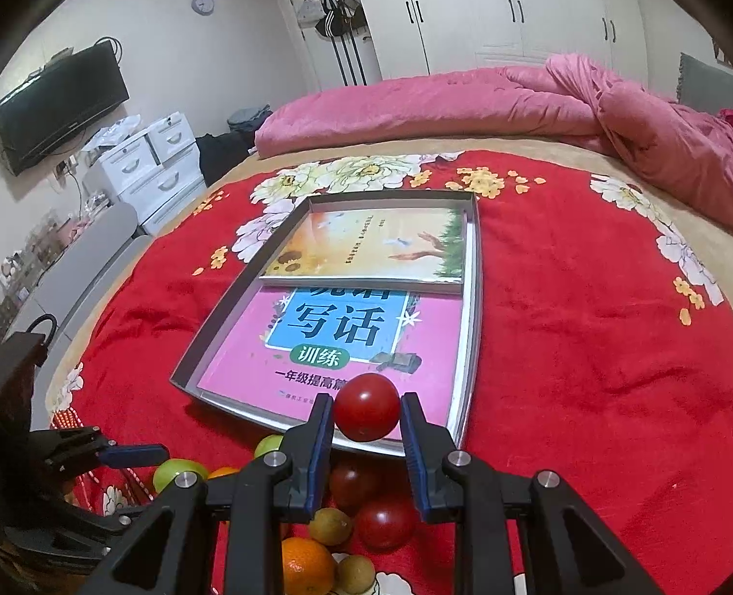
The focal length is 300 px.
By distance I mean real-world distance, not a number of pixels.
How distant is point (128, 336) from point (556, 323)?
0.503 m

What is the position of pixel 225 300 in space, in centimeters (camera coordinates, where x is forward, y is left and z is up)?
(27.1, 13.8, -0.1)

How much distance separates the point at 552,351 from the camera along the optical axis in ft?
0.612

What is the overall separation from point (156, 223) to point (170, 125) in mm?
542

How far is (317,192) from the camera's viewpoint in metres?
0.451

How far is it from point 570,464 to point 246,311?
1.017ft

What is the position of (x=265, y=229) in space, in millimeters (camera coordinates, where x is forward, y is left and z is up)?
(406, 145, 100)

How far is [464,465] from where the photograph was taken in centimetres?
7.1

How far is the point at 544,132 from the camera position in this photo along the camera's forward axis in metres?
0.534

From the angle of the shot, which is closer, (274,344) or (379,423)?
(379,423)

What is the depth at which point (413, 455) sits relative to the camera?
0.265ft

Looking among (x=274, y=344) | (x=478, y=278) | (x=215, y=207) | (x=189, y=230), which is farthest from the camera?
(x=215, y=207)

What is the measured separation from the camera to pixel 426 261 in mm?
276

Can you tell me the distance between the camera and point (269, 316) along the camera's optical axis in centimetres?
27.9

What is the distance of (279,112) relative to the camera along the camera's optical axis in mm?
774

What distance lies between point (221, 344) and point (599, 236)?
1.356 ft

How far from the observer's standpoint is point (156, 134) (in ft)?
3.422

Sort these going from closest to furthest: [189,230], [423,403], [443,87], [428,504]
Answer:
[428,504]
[423,403]
[189,230]
[443,87]

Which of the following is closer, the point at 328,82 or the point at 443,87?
the point at 443,87

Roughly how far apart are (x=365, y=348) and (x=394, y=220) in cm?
17.9

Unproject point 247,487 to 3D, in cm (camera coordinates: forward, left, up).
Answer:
(6.1, 3.1, -4.8)

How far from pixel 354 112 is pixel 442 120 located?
230mm
